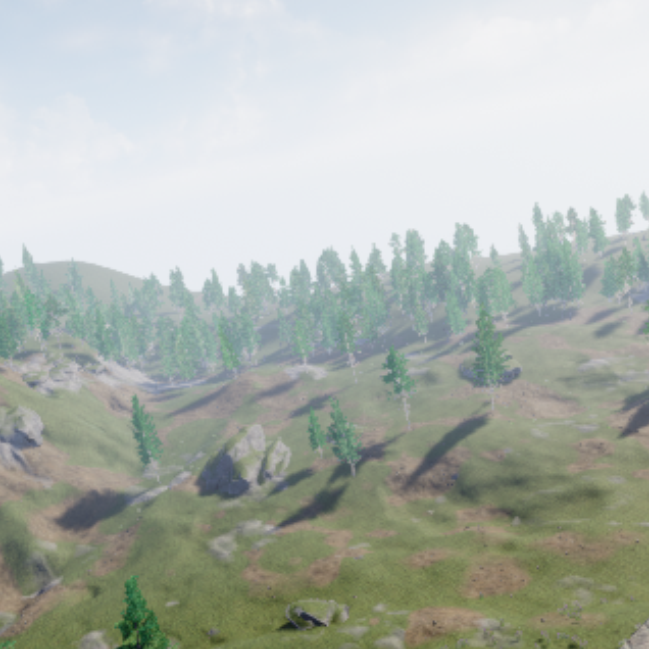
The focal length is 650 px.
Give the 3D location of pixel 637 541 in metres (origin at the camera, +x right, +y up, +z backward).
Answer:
(26.73, -18.65, -57.34)

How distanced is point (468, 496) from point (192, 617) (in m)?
34.4

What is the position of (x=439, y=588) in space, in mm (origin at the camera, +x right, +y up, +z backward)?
(9769, -22650, -56901)

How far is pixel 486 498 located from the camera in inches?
3003

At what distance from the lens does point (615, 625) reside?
143 ft

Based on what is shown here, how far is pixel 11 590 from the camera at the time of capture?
73.3 m

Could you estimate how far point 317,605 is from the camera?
179ft

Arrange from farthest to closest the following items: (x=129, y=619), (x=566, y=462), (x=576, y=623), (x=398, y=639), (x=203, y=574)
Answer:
1. (x=566, y=462)
2. (x=203, y=574)
3. (x=398, y=639)
4. (x=576, y=623)
5. (x=129, y=619)

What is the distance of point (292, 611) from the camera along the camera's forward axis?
54.9 meters

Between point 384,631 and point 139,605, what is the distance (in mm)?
19886

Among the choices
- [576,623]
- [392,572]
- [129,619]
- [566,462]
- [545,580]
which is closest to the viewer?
[129,619]

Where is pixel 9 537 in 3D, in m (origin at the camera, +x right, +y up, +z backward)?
(-37.95, -25.67, -78.10)

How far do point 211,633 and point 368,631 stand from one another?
50.6ft

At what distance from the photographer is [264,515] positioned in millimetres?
78106

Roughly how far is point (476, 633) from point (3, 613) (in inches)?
2018

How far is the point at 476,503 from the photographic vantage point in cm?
7620

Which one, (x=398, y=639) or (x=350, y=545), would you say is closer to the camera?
(x=398, y=639)

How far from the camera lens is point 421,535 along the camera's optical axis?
69.1 meters

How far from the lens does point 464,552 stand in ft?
206

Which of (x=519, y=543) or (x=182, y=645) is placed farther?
(x=519, y=543)

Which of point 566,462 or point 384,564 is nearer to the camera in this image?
point 384,564

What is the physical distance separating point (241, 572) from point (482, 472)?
31342 mm

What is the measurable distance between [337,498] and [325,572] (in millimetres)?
16427
